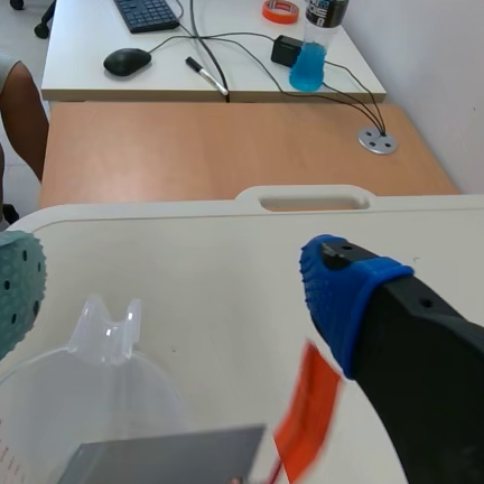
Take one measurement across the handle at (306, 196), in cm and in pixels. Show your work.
Real span ≈ 13.0 cm
Edge pixels: (236, 198), (375, 196)
Span in the image = √((375 - 236)² + (198 - 196)²) = 139 px
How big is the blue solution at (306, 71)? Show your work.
Real span ≈ 8.8 cm
Edge pixels: (305, 91), (309, 43)
Span in the image = √((309 - 305)² + (91 - 43)²) = 48 px
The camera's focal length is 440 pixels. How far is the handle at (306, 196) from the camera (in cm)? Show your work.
Depth = focal length · real span / span in the image = 440 · 13.0 / 139 = 41.2 cm
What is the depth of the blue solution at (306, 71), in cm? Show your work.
Depth = focal length · real span / span in the image = 440 · 8.8 / 48 = 80.7 cm
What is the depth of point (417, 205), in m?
0.397
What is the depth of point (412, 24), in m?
0.839
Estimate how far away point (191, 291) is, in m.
0.323
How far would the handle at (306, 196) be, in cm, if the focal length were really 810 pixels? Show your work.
Depth = focal length · real span / span in the image = 810 · 13.0 / 139 = 75.8 cm
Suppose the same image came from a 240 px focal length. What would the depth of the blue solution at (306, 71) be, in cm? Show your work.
Depth = focal length · real span / span in the image = 240 · 8.8 / 48 = 44.0 cm
